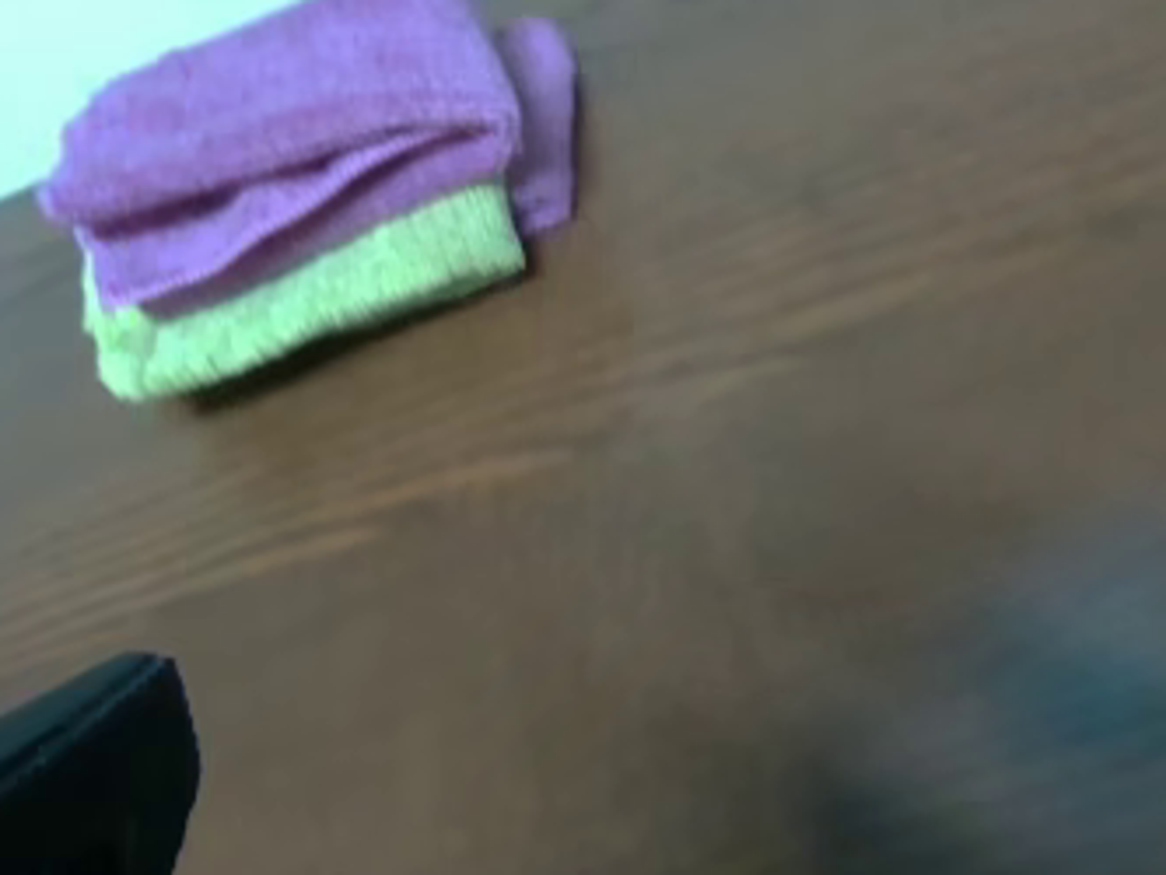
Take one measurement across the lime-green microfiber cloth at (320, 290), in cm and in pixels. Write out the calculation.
True span ≈ 14.2 cm
Endpoints: (91, 339), (520, 249)
Apparent span = √((520 − 91)² + (339 − 249)²) = 438 px
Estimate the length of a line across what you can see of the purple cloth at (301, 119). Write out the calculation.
True span ≈ 19.1 cm
Endpoints: (52, 175), (572, 60)
Apparent span = √((572 − 52)² + (175 − 60)²) = 533 px
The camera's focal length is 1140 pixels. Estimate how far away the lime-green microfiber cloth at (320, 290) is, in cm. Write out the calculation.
Distance from the camera = focal length × true span ÷ apparent span = 1140 × 14.2 ÷ 438 = 37.0 cm
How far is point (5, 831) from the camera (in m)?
0.072
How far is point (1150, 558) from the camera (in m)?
0.248
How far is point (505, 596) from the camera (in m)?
0.301
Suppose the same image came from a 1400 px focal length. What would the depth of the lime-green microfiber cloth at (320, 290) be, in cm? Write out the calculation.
Distance from the camera = focal length × true span ÷ apparent span = 1400 × 14.2 ÷ 438 = 45.4 cm
